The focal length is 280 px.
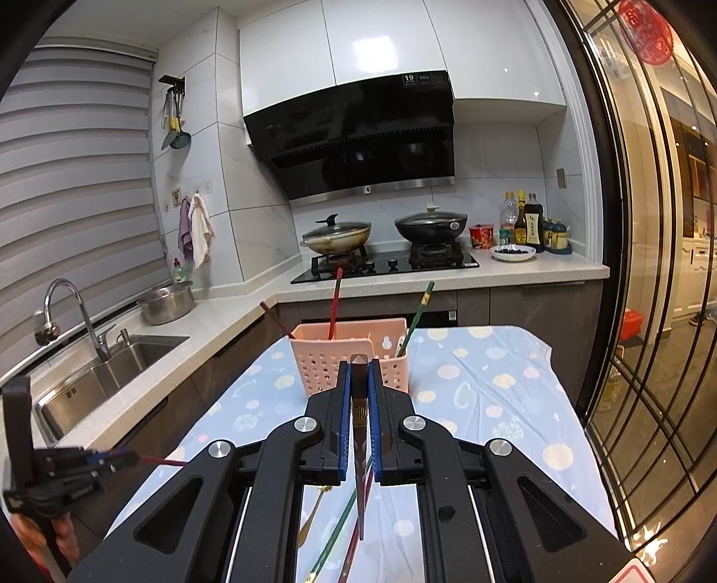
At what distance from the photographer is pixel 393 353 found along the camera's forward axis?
0.48m

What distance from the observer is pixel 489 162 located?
48.26 inches

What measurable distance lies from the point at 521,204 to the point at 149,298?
5.608 ft

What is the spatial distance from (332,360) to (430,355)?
0.26 metres

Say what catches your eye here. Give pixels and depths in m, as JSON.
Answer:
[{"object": "dark brown chopstick", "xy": [359, 431], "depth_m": 0.115}]

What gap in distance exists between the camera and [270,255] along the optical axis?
51.01 inches

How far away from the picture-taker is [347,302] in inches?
39.99

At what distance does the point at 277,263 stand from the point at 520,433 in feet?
4.21

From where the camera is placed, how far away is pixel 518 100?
761 mm

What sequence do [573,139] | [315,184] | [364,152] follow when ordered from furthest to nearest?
[315,184]
[364,152]
[573,139]

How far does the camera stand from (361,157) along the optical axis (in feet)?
4.01

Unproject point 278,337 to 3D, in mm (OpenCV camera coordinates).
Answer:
(-329, 143, 1087)

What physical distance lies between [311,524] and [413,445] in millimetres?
311

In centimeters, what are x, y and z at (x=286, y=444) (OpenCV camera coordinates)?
(-2.0, 3.8, 6.6)

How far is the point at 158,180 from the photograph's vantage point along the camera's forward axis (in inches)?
39.37

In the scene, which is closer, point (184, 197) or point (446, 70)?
point (446, 70)

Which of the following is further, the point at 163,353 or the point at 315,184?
the point at 315,184

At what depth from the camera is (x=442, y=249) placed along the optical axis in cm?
116.1
